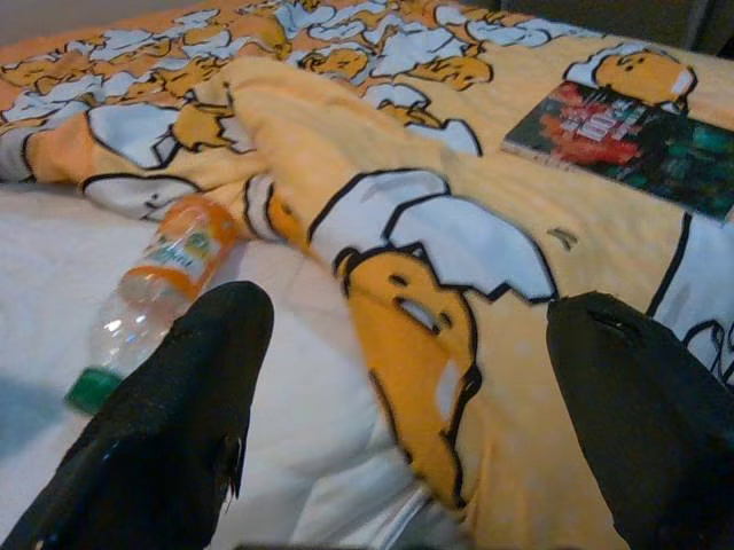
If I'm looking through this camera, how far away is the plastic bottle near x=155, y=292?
32.2 cm
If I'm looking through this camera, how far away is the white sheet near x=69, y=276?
41.3 cm
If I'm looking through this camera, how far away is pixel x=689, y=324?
32.7 cm
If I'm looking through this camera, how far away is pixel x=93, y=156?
45.3 cm
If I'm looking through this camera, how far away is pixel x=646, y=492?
7.0 cm
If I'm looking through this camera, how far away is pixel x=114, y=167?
44.8 cm
